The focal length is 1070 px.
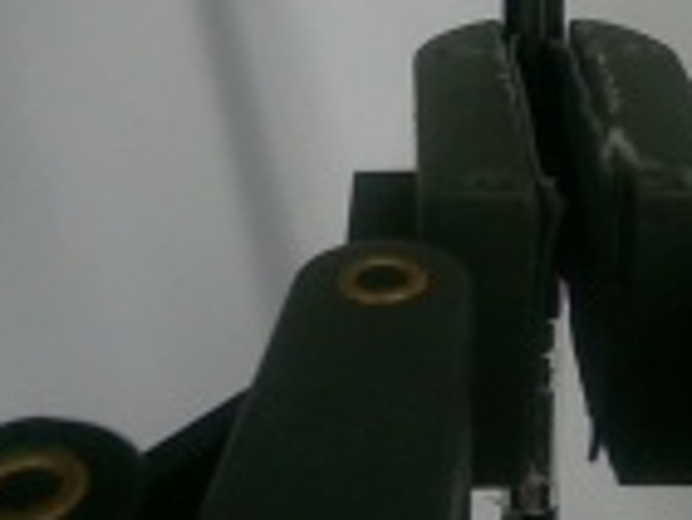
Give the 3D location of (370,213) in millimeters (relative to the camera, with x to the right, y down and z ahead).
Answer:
(2, -4, 91)

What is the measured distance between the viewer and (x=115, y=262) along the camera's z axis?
17.1 centimetres

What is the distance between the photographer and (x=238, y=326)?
16.8cm

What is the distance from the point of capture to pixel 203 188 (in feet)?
0.58

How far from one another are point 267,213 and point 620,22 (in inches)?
2.96

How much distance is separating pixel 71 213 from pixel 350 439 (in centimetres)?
12.2

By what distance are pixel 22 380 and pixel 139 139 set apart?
42 millimetres

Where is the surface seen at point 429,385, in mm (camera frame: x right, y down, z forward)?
(5, 7, 65)

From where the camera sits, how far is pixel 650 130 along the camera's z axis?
0.08 meters

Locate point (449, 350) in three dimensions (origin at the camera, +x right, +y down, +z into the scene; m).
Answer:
(0.007, 0.006, 0.068)

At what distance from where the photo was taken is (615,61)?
9.5 cm

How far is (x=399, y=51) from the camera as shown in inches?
7.38

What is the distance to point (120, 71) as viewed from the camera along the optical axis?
7.22 inches

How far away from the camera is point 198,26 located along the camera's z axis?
0.613 ft

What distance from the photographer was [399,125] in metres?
0.18
